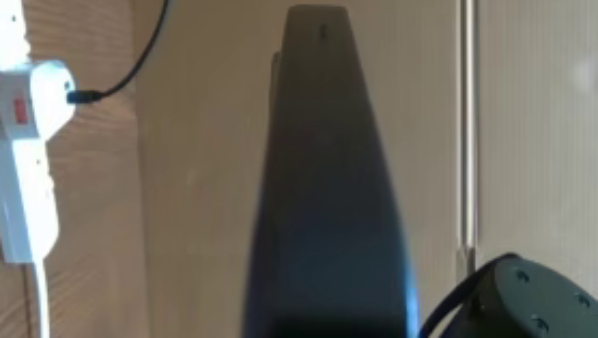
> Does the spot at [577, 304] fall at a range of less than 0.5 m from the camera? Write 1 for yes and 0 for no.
1
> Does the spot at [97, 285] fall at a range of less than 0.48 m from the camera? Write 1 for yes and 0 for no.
0
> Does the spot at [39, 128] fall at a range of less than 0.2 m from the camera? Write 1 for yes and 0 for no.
0
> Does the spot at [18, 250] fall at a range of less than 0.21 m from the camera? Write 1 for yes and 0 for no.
0
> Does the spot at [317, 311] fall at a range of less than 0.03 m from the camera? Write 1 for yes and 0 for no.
0
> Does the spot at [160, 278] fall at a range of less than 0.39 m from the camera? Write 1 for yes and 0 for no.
0
